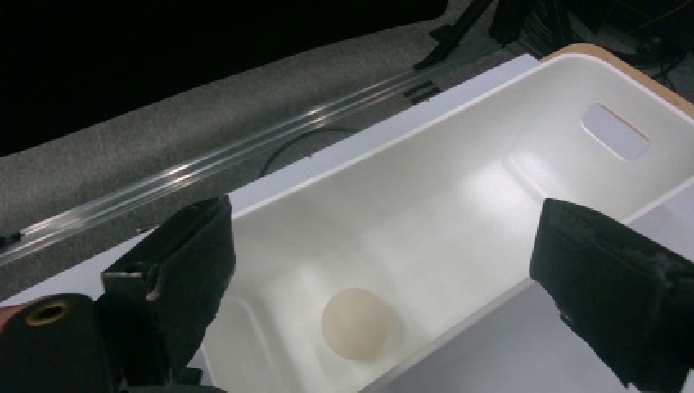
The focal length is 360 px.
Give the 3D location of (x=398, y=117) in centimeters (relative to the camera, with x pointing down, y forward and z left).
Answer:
(-7.2, 32.4, -4.7)

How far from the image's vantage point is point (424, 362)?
219 millimetres

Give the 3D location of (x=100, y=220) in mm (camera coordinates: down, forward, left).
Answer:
(74, 1079, 750)

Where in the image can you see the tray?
[457, 197]

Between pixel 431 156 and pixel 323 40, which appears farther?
pixel 323 40

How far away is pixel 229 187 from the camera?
1.12 meters

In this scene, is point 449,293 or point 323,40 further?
point 323,40

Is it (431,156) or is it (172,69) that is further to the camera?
(172,69)

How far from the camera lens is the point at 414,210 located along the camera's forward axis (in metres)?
0.27

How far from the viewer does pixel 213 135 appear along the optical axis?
47.29 inches

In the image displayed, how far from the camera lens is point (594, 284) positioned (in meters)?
0.07

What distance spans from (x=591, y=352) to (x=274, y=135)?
3.539ft

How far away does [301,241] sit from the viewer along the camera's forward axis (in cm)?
22.1

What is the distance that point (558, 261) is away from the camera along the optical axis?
0.263 ft

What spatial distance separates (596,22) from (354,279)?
1268 millimetres

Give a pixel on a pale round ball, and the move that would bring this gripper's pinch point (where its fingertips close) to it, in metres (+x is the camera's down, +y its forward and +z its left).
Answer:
(352, 323), offset (0.076, 0.118, 0.005)

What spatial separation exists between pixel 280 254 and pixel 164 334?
0.16 metres

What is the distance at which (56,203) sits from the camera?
1.11 metres

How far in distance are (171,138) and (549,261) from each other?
1.31 meters
